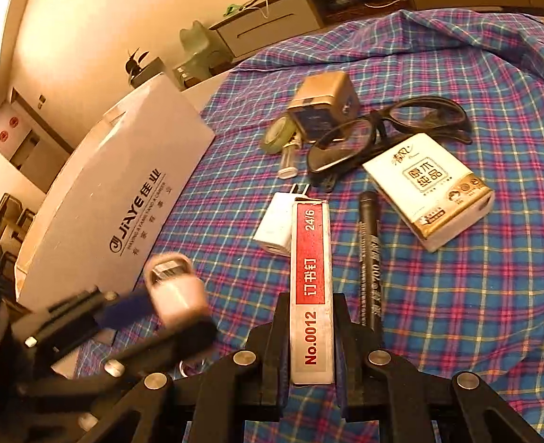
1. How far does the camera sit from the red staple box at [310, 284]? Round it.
That's 10 cm.
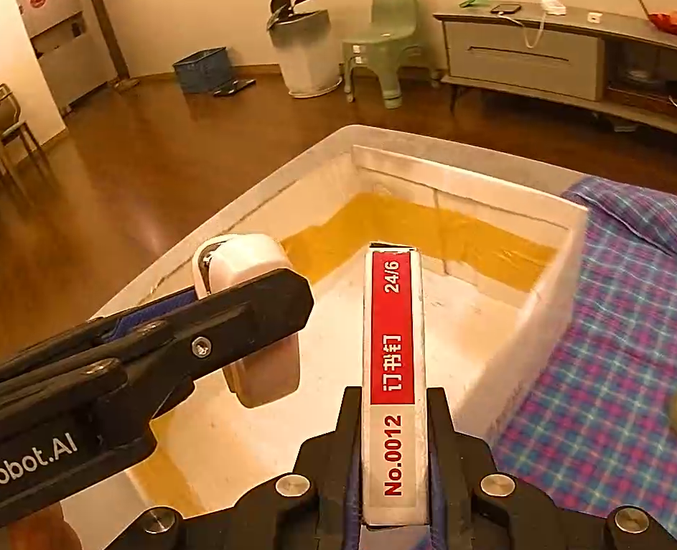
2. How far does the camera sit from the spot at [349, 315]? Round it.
That's 40 cm.
